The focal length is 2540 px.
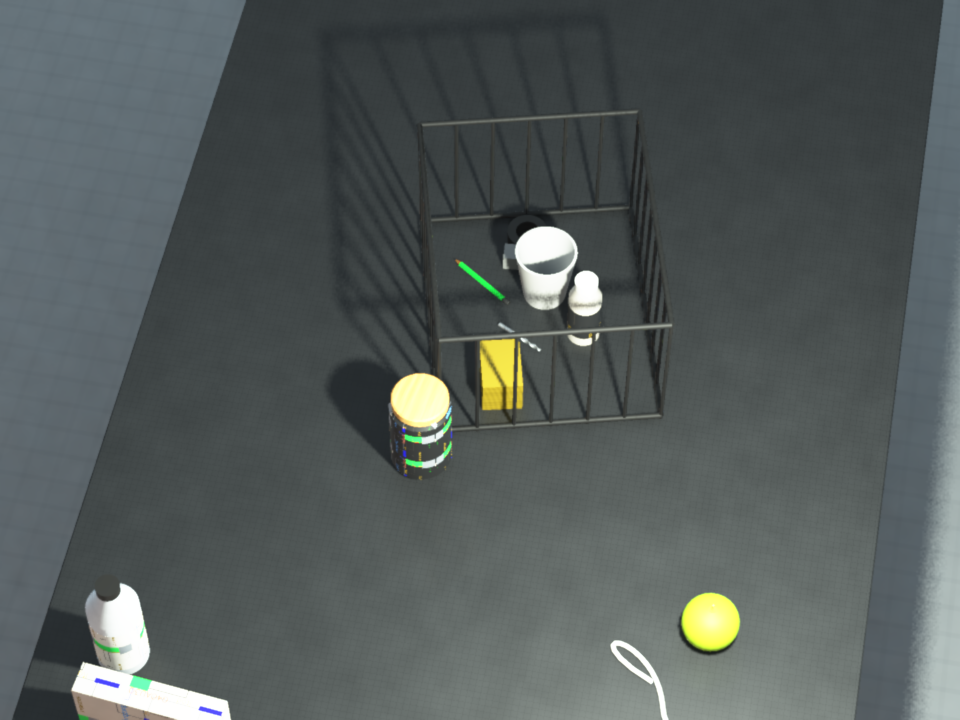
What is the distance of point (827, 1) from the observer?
3.745 metres

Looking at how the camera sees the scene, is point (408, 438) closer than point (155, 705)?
No

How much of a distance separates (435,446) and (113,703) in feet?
1.723

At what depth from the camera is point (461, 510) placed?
3.260 m

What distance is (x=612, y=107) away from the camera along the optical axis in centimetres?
363.1

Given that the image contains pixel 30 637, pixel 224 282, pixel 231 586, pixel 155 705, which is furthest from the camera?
pixel 30 637

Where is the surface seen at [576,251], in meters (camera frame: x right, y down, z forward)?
(0.128, -0.144, 3.373)

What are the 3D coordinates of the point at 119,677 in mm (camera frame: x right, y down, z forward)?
(-429, 378, 3023)

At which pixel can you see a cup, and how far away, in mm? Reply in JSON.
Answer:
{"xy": [545, 265], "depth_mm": 3447}

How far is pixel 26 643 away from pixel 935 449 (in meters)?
1.472

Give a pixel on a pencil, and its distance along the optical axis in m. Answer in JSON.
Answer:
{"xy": [483, 282], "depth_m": 3.451}

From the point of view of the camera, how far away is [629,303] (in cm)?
344.1

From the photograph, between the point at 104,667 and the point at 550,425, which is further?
the point at 550,425

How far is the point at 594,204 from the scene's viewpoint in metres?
3.512

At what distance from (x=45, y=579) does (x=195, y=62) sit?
3.489 ft

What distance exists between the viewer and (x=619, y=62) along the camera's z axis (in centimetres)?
367.7

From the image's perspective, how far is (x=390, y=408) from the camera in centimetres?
319.9

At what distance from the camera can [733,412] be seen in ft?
10.974

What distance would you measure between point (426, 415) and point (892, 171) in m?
0.830
